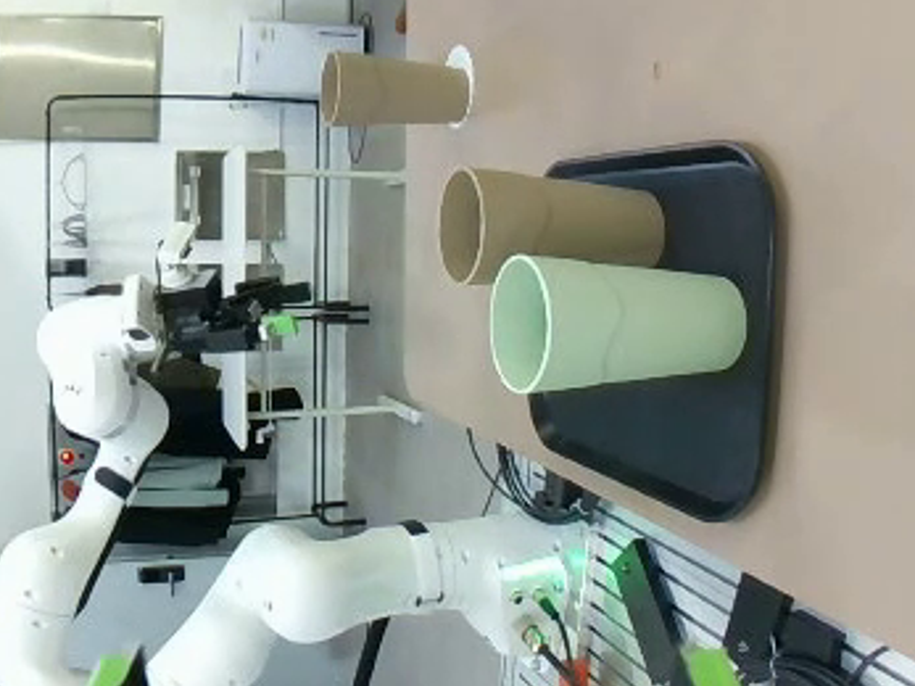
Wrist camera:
Which half of the frame is the worse place to drop a tool that must not touch the part of the black tray seen at (678, 439), left or right? Answer in JSON. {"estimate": "right"}
To slide the black tray seen at (678, 439) toward the centre of the photo, which side of it should I push, right or left? Answer in JSON. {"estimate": "right"}
